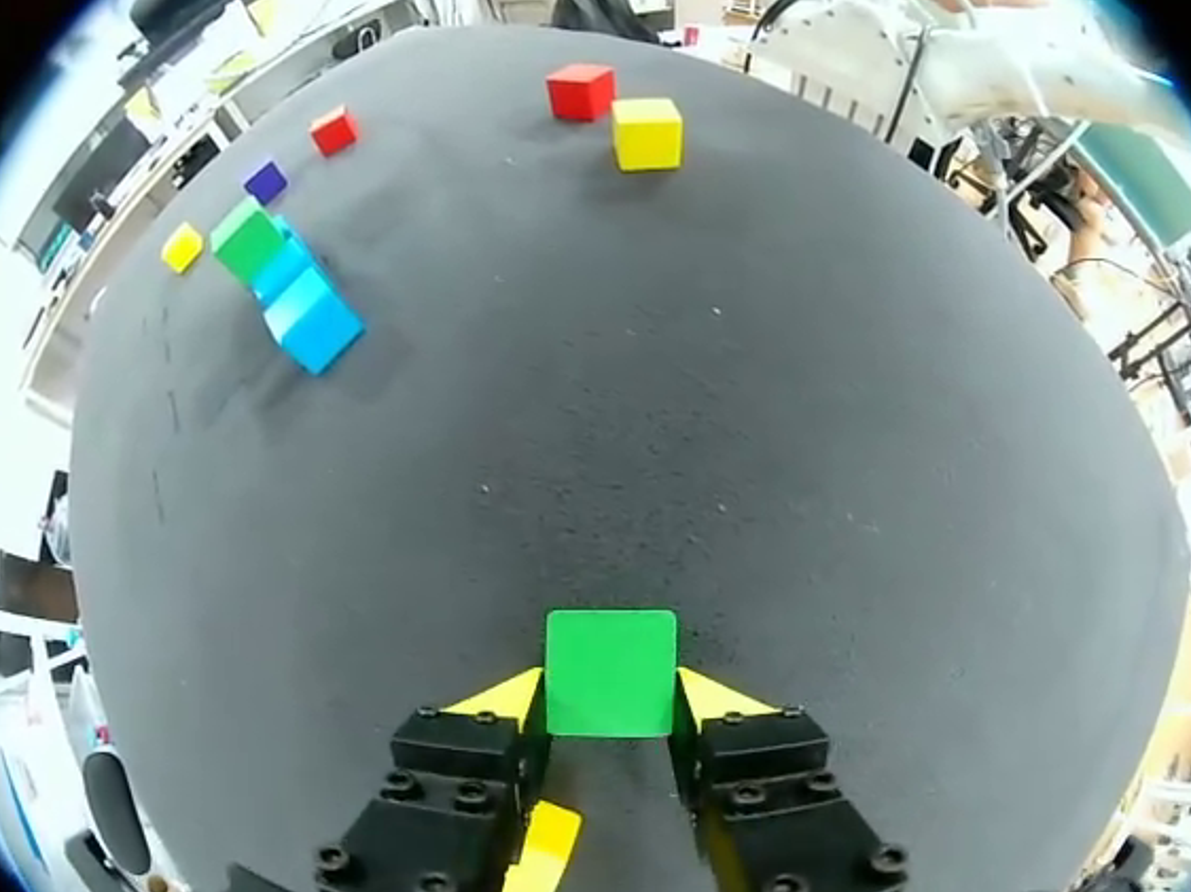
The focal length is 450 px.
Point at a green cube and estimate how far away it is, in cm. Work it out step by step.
Pixel: (611, 672)
Edge pixels: (543, 674), (677, 674)
Apparent size = 677 - 543 = 134 px
Real size ≈ 2.9 cm
Depth = focal length · real size / apparent size = 450 · 2.9 / 134 = 9.7 cm
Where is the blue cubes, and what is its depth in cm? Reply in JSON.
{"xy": [308, 314], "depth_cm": 13.4}
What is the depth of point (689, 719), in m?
0.08
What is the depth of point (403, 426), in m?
0.15
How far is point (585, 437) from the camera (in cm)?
14.1
